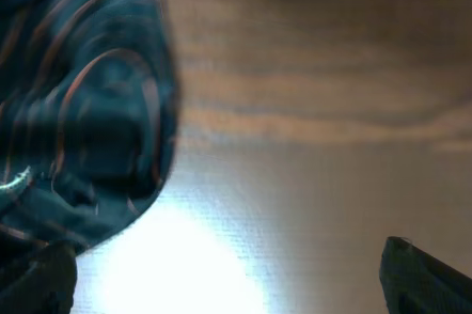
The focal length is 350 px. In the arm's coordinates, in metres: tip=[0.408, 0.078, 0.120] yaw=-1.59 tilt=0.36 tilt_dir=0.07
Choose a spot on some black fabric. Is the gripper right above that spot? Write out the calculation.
Black fabric: pixel (32, 90)
Spot straight below the gripper: (232, 179)
Error right in the picture ≈ -0.129 m
Error up in the picture ≈ 0.056 m
Picture right, in the arm's axes = (cos(yaw), sin(yaw)) = (cos(-1.59), sin(-1.59)) = (-0.019, -1.000)
Picture up, in the arm's axes = (-sin(yaw), cos(yaw)) = (1.000, -0.019)
Move = error right × picture right + error up × picture up = -0.129 × (-0.019, -1.000) + 0.056 × (1.000, -0.019) = (0.058, 0.128) m
New position = tip + move = (0.408, 0.078) + (0.058, 0.128) = (0.466, 0.206) m
Distance to move = √(0.058² + 0.128²) = 0.141 m
Lined up (within 0.02 m)? 0.141 ≥ 0.02, so no
